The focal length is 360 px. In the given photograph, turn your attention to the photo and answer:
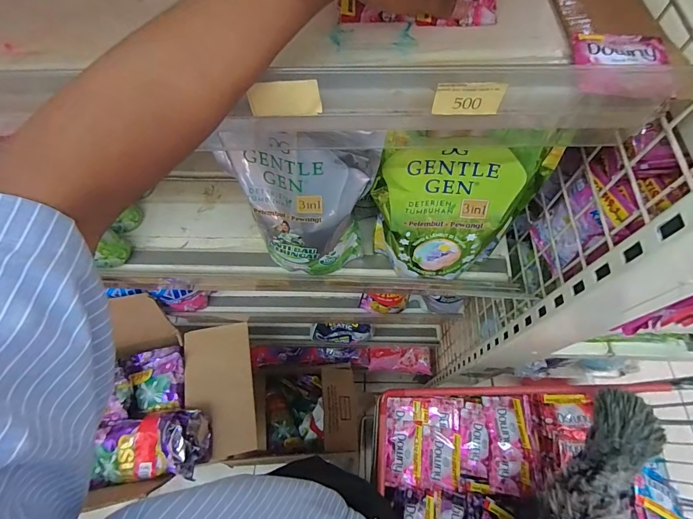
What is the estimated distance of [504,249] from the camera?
0.552 meters

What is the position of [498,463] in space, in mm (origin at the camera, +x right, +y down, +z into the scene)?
(278, 372, 665)

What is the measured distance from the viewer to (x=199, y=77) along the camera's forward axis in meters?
0.213

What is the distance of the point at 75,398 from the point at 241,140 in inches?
11.28

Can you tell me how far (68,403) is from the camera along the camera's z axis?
18.8cm

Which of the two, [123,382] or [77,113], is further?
[123,382]

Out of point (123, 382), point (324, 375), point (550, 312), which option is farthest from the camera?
point (324, 375)

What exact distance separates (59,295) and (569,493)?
0.652m

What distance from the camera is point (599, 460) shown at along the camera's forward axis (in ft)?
1.730

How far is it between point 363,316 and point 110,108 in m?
0.666

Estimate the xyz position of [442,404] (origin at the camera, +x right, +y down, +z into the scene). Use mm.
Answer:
(189, 285, 714)

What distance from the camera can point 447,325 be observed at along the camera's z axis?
1.126 m

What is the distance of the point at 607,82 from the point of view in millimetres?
280

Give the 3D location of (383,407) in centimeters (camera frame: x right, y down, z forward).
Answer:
(7.2, 28.8, 70.6)

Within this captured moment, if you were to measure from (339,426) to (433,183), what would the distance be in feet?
2.966

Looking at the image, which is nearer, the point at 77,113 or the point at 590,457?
the point at 77,113

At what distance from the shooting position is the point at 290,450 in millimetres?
1100

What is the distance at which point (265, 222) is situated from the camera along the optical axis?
1.495ft

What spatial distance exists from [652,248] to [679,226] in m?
0.026

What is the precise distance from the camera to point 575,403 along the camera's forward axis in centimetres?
67.2

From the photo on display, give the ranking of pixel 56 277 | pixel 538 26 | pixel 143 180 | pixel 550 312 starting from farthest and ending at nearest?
pixel 550 312 → pixel 538 26 → pixel 143 180 → pixel 56 277

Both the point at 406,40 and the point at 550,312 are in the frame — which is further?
the point at 550,312

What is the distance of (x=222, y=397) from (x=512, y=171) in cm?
71.2
